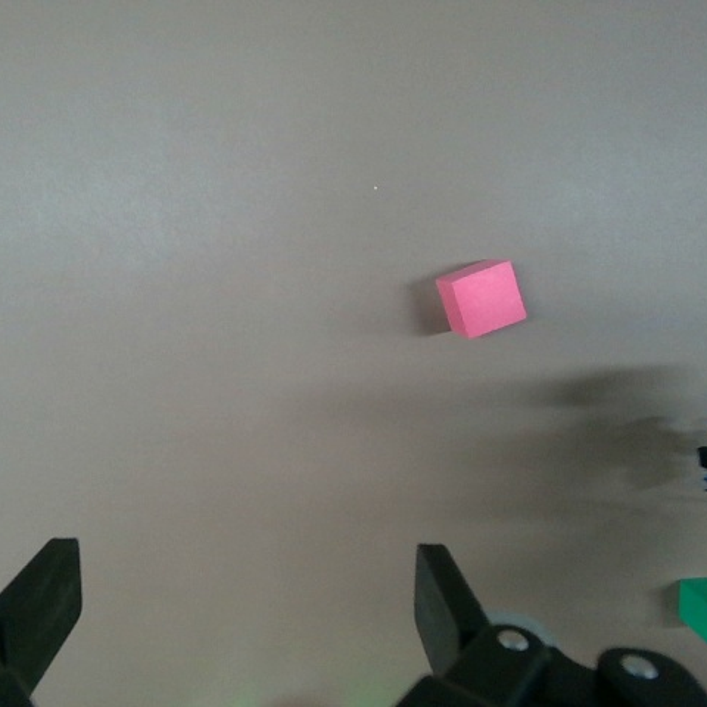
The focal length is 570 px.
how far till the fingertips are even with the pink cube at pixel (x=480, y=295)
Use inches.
15.4 in
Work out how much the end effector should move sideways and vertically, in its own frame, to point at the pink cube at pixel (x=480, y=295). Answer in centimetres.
19.8 cm right; 9.0 cm up
